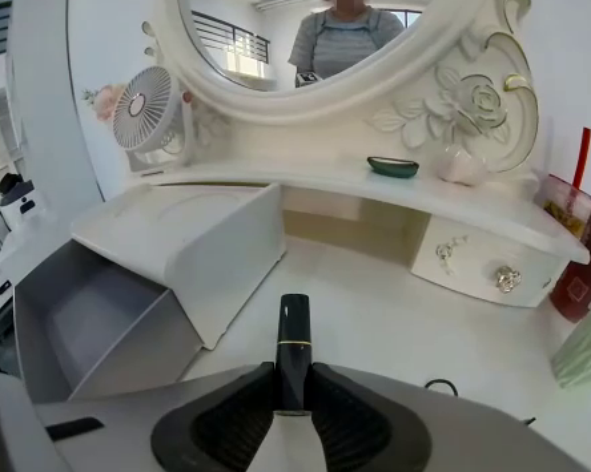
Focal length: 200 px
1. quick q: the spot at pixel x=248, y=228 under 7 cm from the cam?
No.
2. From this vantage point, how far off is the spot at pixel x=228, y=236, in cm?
14.0 cm.
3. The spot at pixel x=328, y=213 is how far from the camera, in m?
0.332 m.
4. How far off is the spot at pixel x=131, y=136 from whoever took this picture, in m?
0.263 m.
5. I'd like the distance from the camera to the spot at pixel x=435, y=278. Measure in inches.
7.2 in.
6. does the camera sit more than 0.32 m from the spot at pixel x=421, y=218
No.
